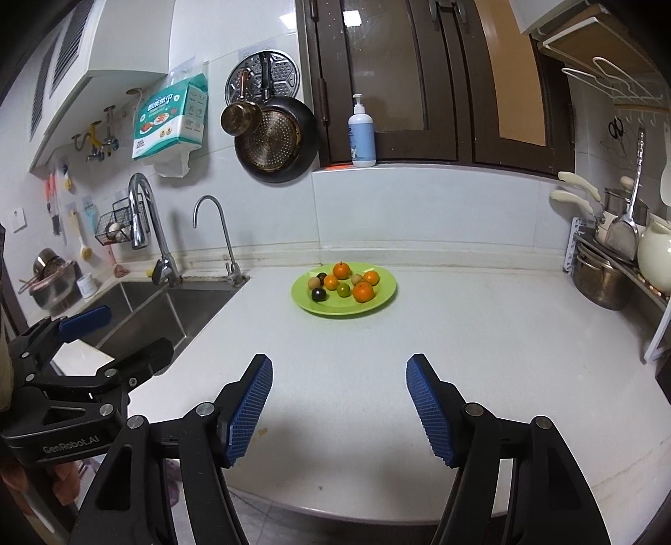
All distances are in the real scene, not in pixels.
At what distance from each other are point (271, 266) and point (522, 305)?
64.8 centimetres

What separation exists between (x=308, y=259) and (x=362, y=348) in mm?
361

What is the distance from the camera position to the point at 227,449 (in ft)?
0.20

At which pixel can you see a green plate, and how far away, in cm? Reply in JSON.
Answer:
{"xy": [380, 300], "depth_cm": 48.5}

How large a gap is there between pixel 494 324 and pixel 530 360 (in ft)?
0.35

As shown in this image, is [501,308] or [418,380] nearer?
[418,380]

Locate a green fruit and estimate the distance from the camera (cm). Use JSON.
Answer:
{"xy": [344, 289], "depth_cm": 52.1}

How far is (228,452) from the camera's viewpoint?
0.06 metres

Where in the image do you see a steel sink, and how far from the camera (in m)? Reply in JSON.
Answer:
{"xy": [168, 306], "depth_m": 0.723}

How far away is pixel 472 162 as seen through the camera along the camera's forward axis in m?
0.55

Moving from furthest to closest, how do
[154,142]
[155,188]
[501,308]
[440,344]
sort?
[155,188]
[154,142]
[501,308]
[440,344]

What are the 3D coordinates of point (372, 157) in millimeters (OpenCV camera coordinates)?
(79, -312, 560)

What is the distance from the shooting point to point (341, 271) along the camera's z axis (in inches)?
23.01

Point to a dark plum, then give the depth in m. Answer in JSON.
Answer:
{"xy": [319, 294], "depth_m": 0.515}

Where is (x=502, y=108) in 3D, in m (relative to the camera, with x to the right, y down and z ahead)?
(0.432, -0.476, 0.457)

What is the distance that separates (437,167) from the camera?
531 millimetres

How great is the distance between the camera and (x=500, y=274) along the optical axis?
1.847 feet

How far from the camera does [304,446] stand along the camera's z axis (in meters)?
0.26

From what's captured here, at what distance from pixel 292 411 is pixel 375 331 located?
0.20 meters

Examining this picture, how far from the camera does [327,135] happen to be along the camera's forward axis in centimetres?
59.2

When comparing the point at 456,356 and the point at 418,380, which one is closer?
the point at 418,380
